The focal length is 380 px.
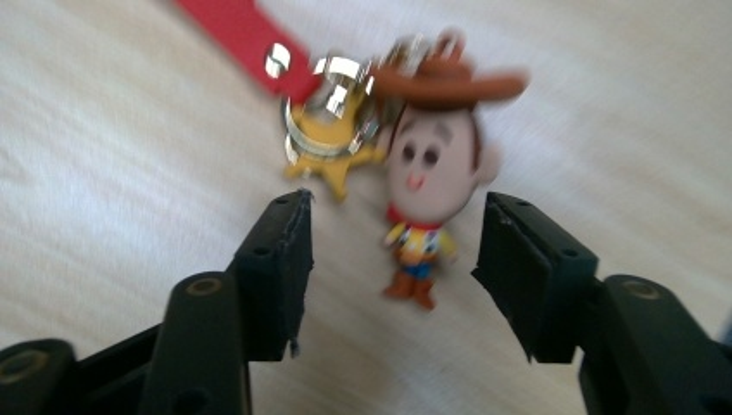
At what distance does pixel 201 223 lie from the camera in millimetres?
113

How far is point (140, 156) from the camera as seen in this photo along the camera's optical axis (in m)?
0.110

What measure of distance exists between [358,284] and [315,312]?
16 mm

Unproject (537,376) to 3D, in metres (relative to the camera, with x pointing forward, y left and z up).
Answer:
(0.127, -0.059, -0.057)

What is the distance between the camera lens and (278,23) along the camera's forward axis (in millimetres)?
111

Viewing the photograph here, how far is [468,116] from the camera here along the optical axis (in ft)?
0.281

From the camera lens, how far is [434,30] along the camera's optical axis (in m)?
0.115

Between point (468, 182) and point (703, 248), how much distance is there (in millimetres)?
104

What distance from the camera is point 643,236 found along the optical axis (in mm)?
127

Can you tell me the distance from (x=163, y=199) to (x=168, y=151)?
0.014 m

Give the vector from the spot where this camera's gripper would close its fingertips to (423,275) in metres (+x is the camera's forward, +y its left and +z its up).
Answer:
(0.004, -0.009, -0.015)

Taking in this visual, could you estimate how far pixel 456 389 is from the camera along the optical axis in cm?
12.5

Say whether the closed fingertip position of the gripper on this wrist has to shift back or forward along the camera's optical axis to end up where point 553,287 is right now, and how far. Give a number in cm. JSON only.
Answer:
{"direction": "back", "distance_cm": 4.4}

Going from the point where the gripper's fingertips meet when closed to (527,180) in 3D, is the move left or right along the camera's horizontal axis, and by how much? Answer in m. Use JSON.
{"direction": "right", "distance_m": 0.044}

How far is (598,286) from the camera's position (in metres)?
0.069

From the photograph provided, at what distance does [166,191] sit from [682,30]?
0.172m

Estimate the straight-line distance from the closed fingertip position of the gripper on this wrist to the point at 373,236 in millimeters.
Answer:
9

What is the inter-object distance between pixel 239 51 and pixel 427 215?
6.9cm

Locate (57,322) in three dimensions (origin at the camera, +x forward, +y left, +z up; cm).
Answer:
(11.2, 9.2, -3.5)

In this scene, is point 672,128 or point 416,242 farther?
point 672,128

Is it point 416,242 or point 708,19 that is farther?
point 708,19

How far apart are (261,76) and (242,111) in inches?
0.50

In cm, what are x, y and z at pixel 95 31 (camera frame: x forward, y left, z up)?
(10.7, 7.7, 5.0)

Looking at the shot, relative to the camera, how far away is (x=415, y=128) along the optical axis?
0.087m
